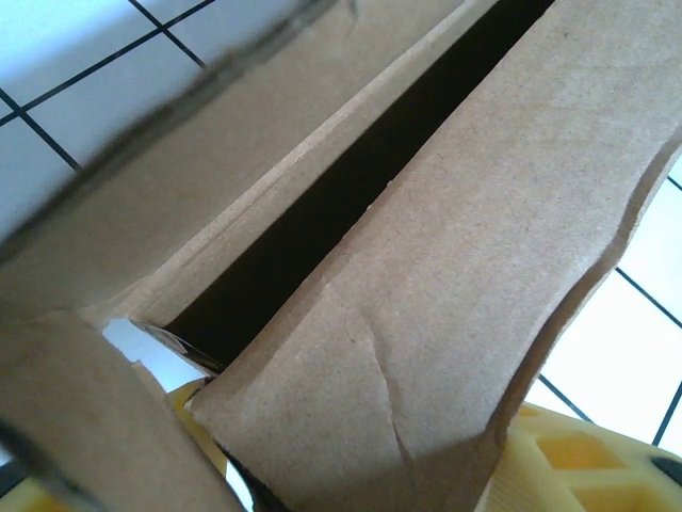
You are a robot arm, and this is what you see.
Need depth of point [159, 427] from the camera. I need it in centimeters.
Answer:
It's roughly 7.4 centimetres from the lens.
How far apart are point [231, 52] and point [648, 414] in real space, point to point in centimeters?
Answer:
It comes to 34.8 centimetres.
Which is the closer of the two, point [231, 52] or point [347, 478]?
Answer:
It's point [347, 478].
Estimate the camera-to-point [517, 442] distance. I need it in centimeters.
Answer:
About 6.8 centimetres from the camera.
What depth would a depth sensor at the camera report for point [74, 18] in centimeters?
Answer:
Around 26.1 centimetres.
